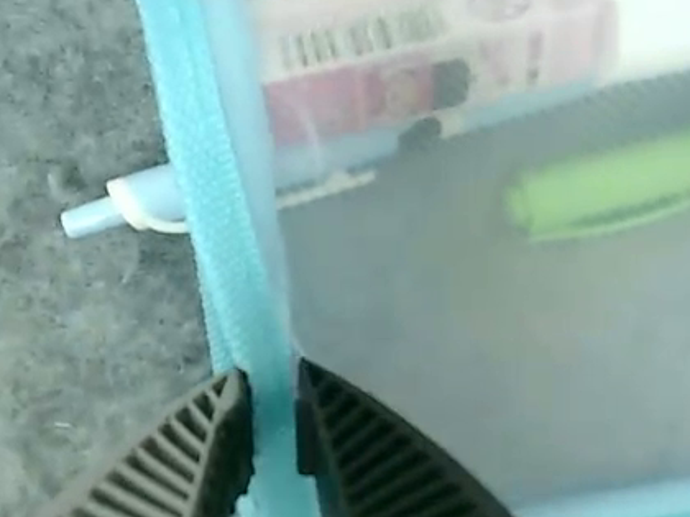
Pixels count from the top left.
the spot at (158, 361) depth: 13.9 cm
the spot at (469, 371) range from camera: 14.3 cm
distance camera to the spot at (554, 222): 14.2 cm
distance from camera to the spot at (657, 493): 13.8 cm
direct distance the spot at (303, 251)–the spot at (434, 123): 3.5 cm
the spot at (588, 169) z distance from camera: 14.1 cm
